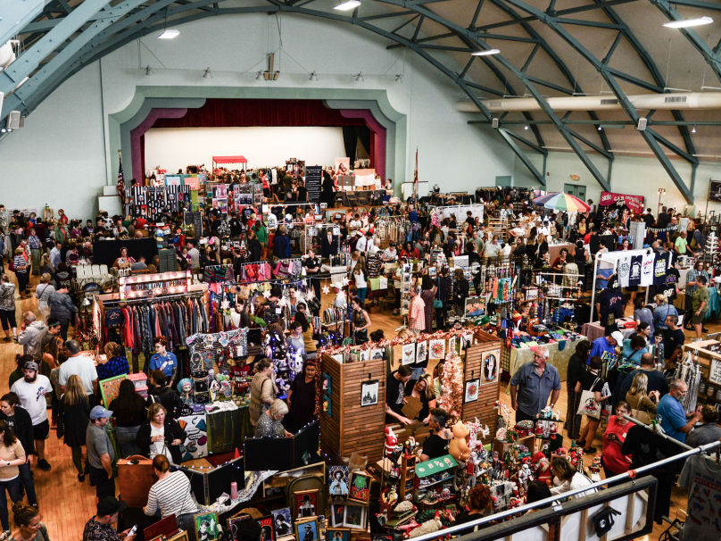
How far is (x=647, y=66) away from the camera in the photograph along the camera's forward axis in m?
15.7

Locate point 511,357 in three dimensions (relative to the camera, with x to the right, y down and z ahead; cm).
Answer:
(195, 112, 835)

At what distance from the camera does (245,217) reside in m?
15.9

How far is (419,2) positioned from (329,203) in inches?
254

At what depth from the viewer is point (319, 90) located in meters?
19.6

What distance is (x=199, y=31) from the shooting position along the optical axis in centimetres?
1758

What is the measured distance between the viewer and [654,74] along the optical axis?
1573 centimetres

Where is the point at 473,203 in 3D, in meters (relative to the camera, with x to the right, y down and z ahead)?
(3.71, -2.22, 21.30)

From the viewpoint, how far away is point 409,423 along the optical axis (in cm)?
636

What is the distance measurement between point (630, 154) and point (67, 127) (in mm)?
15944

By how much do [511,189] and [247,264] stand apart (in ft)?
47.2

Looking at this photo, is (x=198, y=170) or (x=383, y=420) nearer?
(x=383, y=420)

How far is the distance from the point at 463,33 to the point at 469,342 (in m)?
12.9

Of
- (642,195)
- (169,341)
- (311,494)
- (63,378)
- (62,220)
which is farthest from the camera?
(642,195)

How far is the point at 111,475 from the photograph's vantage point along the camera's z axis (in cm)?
550

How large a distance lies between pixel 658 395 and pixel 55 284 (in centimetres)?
856

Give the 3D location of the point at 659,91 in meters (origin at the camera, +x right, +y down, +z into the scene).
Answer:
(7.26, -4.35, 15.92)

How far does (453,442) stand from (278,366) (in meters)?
2.50

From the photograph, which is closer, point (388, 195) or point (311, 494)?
point (311, 494)

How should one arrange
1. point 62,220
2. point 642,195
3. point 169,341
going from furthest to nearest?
point 642,195 → point 62,220 → point 169,341

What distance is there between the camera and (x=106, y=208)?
668 inches

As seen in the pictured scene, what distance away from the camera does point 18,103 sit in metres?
8.15

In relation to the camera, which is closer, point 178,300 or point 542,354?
point 542,354
